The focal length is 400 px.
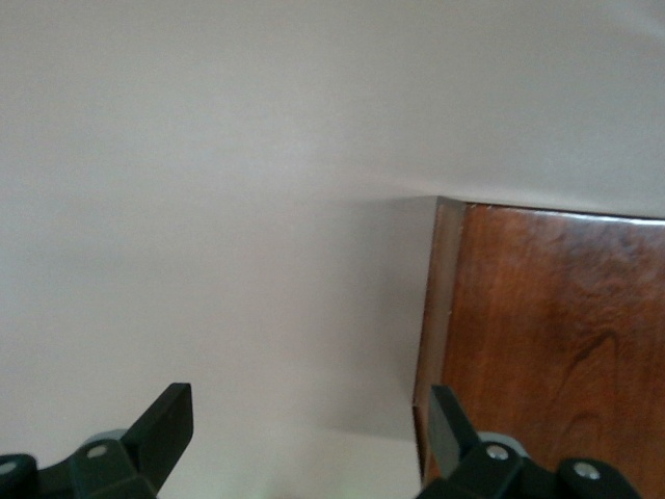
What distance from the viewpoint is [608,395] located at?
40.7cm

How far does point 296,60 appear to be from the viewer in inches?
23.49

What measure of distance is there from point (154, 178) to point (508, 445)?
2.190ft

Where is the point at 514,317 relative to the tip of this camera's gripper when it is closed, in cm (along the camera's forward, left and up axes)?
(24.2, -19.2, -0.2)

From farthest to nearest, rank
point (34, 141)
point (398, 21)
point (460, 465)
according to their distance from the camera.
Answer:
point (34, 141)
point (398, 21)
point (460, 465)

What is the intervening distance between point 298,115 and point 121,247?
374 mm

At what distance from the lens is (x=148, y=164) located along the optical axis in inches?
25.61

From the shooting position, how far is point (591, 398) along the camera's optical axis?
409 mm

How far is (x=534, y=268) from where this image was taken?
39.6 cm

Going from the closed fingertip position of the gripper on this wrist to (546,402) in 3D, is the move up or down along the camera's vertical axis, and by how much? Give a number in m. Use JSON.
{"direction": "down", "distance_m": 0.093}

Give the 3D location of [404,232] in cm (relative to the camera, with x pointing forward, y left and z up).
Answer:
(61.7, -10.5, 3.3)

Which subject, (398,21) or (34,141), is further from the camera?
(34,141)

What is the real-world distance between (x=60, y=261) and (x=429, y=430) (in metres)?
0.75

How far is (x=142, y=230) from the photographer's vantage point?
670 millimetres

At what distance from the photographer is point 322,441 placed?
0.69m

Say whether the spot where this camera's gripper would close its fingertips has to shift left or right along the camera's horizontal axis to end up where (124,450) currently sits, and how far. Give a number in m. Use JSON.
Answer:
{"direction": "left", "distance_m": 0.048}

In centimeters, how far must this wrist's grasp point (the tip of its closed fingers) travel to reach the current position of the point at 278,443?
60.9

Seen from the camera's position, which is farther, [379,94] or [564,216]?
[379,94]

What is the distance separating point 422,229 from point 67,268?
61.1cm

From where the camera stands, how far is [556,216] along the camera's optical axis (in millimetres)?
386

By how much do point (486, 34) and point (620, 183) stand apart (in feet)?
0.93

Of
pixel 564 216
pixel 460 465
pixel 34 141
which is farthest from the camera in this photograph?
pixel 34 141

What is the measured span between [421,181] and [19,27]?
682 mm

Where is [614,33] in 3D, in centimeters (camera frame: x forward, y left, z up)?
(54.1, -37.7, 29.8)

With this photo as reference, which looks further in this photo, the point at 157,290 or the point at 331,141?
the point at 157,290

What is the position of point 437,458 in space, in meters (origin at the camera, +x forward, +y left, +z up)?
(0.139, -0.036, -0.071)

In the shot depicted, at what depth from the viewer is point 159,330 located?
696 mm
